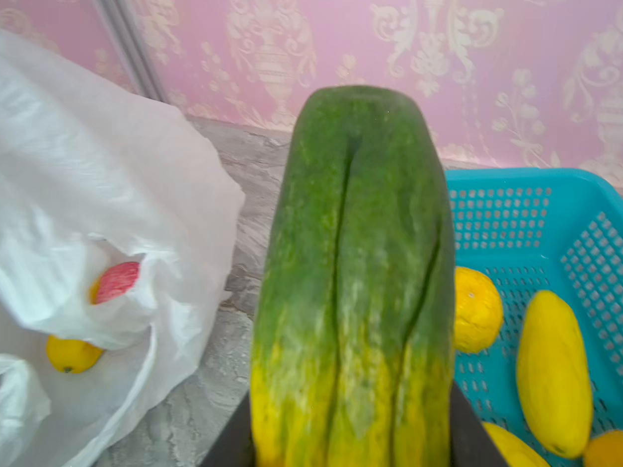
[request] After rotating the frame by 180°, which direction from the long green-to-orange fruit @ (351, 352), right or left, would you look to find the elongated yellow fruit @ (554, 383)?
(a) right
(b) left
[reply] b
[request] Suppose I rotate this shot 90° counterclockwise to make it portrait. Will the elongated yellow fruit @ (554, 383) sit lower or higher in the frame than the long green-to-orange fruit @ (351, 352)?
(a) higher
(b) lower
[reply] a
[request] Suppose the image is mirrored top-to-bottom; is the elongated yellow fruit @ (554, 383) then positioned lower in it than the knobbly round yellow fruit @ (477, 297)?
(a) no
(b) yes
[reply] a
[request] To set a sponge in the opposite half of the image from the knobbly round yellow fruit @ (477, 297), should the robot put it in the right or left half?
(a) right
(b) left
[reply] b
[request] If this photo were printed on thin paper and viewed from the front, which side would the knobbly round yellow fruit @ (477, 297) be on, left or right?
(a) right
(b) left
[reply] a
